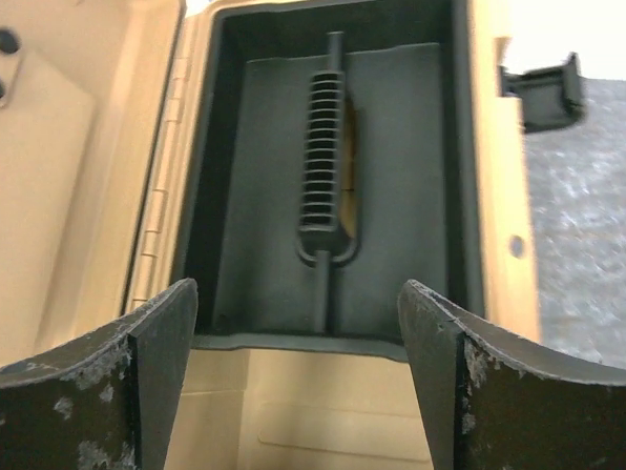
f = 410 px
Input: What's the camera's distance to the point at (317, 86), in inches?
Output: Somewhere near 12.0 in.
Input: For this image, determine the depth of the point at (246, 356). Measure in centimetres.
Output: Looks like 41.0 cm.
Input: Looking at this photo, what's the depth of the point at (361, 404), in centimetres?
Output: It's about 39.2 cm away.
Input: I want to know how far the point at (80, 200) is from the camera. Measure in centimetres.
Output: About 26.9 cm from the camera.
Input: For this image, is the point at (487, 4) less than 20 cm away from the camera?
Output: no
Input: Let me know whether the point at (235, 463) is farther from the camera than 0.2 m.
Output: yes
